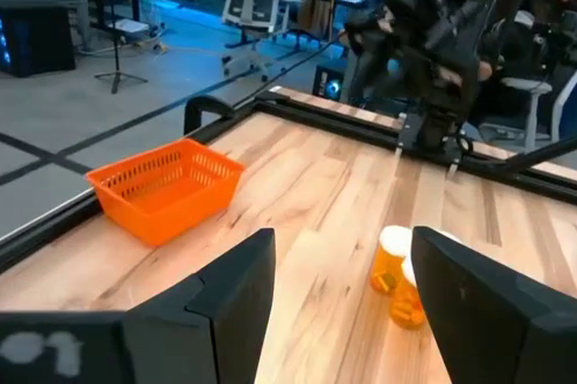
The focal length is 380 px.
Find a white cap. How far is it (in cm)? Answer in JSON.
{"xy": [396, 235], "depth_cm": 39.5}
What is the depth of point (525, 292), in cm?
6.5
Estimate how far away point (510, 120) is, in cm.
185.6
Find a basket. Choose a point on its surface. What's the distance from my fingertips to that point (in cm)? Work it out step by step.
Where the fingertips would meet: pixel (348, 245), depth ≈ 11.0 cm
Basket: pixel (165, 187), depth ≈ 49.9 cm
Ahead = object depth − fingertip depth = 49.9 − 11.0 = 38.9 cm
Right of the fingertips ≈ -20.7 cm
Down from the fingertips ≈ -0.8 cm
Straight-line distance = √(ahead² + right² + down²) = √(38.9² + (-20.7)² + (-0.8)²) = 44.1 cm
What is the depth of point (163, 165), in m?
0.495
